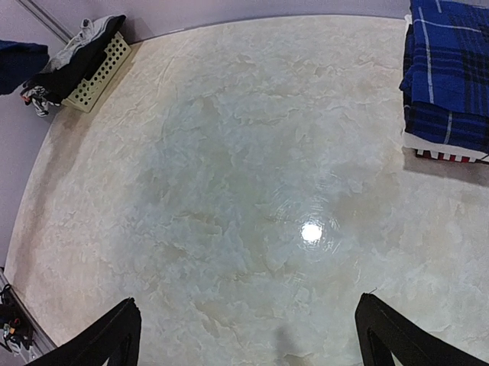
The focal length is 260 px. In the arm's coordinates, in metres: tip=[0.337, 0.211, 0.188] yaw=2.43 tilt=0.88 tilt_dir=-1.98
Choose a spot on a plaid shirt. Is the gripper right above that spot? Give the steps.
Plaid shirt: at (445, 83)
Where the gripper would land: (308, 294)
Error right in the picture ≈ 0.162 m
Error up in the picture ≈ 0.158 m
Picture right, in the arm's axes = (cos(yaw), sin(yaw)) = (cos(2.43), sin(2.43)) = (-0.757, 0.653)
Picture up, in the arm's axes = (-sin(yaw), cos(yaw)) = (-0.653, -0.757)
Move = error right · picture right + error up · picture up = 0.162 · (-0.757, 0.653) + 0.158 · (-0.653, -0.757) = (-0.226, -0.014) m
Goal = tip + move = (0.337, 0.211) + (-0.226, -0.014) = (0.111, 0.197) m
Distance to move = √((-0.226)² + (-0.014)²) = 0.226 m
Lined up (within 0.02 m)? 0.226 ≥ 0.02, so no
